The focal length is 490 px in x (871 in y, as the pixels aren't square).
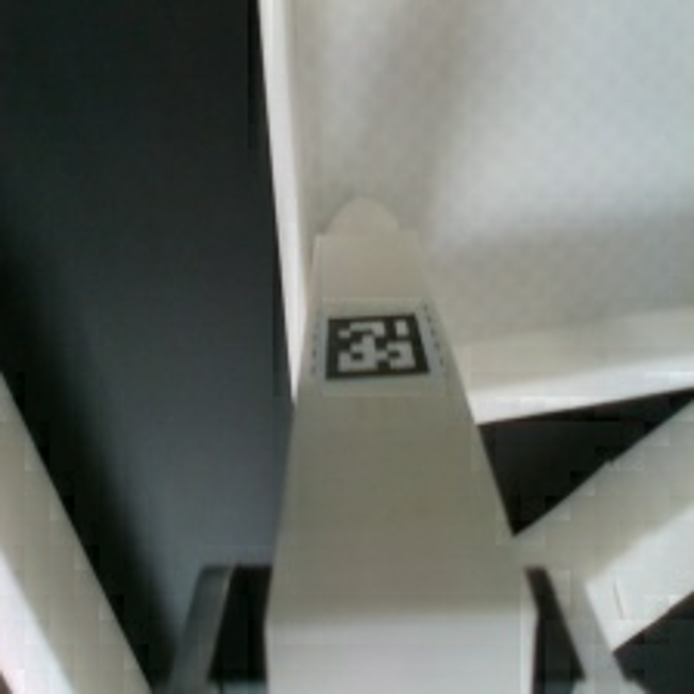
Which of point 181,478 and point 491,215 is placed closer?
point 491,215

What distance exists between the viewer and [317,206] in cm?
17.8

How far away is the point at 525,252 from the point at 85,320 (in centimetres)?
16.8

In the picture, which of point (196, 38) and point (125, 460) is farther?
point (125, 460)

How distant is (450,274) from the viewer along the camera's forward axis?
0.183 meters

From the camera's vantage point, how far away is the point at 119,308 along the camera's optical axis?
0.618 ft

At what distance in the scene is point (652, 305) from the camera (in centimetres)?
18.5

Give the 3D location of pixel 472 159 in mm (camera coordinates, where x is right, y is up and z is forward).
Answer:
(43, 37, 175)

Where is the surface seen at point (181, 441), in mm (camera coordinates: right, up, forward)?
(-69, -23, 200)

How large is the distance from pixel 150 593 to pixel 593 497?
18.6cm

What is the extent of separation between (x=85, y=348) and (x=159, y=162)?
0.053 metres

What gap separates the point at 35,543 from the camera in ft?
0.603

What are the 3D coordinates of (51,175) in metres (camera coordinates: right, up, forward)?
(-0.109, 0.034, 0.178)

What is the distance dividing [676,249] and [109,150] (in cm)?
20.8

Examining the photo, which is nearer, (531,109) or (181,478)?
(531,109)

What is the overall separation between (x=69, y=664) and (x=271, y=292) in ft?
0.358

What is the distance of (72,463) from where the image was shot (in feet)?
0.662

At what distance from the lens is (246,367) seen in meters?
0.193

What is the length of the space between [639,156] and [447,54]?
0.072 meters

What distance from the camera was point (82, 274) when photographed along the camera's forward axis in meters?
0.186

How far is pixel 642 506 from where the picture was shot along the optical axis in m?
0.180
